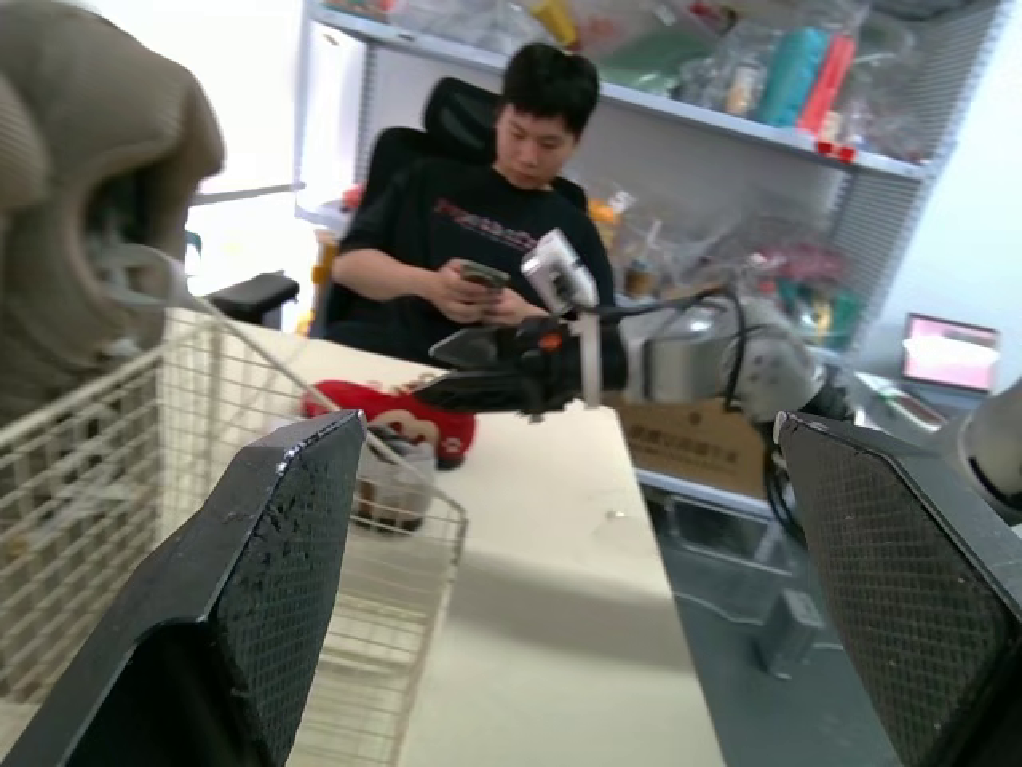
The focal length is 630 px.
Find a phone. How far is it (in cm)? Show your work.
Location: (484, 275)
Edge pixels: (460, 268), (507, 283)
Span in the image = sqrt((507 - 460)^2 + (283 - 268)^2) = 49 px
Real span ≈ 8.0 cm
Depth = focal length * real span / span in the image = 630 * 8.0 / 49 = 102.9 cm
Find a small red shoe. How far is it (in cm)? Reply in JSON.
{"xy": [395, 408], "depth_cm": 56.6}
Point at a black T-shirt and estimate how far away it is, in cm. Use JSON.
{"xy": [444, 211], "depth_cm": 122.2}
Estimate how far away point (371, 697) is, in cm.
34.8
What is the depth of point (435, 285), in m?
1.073
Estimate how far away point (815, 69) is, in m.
1.431
